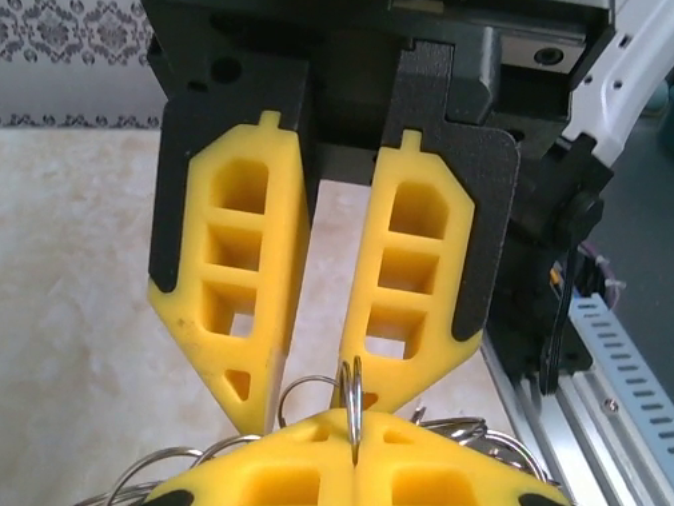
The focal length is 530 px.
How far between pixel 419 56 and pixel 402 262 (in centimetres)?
3.9

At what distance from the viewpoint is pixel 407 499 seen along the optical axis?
74 mm

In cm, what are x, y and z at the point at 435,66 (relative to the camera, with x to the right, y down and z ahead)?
(1.9, -3.5, 9.7)

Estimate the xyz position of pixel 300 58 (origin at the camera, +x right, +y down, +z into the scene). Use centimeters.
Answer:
(-0.8, -4.1, 11.0)

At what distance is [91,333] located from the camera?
1.243 ft

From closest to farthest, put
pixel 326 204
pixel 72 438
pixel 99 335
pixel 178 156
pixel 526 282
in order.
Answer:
pixel 178 156 < pixel 72 438 < pixel 99 335 < pixel 526 282 < pixel 326 204

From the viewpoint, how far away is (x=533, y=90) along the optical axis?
12.2cm

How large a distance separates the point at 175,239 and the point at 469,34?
2.69 inches

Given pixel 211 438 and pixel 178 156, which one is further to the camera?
pixel 211 438

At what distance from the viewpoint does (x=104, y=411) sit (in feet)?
1.105

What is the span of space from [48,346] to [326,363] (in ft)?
0.633

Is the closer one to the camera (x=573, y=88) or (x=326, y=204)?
(x=573, y=88)

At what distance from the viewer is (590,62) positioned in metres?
0.112

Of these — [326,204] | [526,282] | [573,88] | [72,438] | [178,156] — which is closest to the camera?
[178,156]

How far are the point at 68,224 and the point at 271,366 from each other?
0.419 m

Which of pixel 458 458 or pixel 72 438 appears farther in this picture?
pixel 72 438

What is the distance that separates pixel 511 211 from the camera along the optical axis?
36.4 centimetres

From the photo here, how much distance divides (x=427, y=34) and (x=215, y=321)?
7.0 cm

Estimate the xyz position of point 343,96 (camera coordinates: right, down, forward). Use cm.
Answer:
(0.2, -3.6, 12.0)

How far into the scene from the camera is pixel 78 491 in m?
0.301

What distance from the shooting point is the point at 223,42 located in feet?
0.356

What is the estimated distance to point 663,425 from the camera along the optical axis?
367 mm

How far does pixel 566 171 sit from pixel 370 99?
260mm
